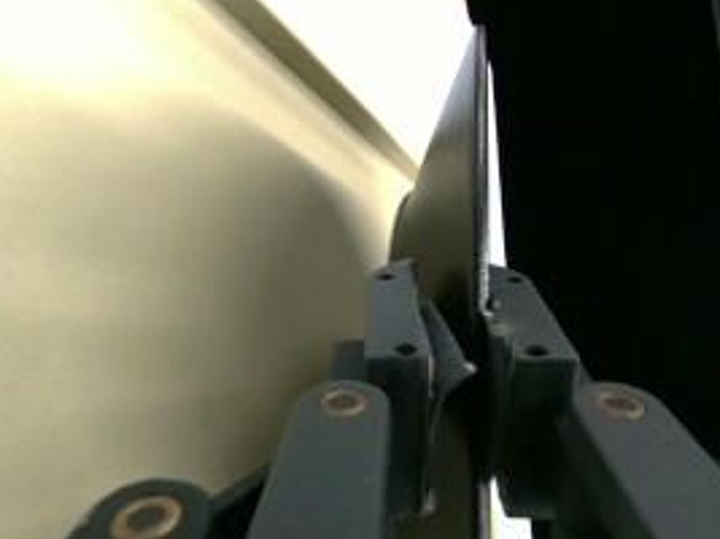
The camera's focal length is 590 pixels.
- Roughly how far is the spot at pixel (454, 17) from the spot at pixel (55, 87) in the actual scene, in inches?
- About 16.6 in, straight-line.
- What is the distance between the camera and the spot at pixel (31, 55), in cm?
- That's 11.8 cm.
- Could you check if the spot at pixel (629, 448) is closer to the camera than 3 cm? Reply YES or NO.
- NO
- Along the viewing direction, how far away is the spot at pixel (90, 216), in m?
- 0.128 m or so.
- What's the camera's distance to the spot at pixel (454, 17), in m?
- 0.481 m or so.
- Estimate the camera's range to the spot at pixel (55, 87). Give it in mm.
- 122 mm from the camera.
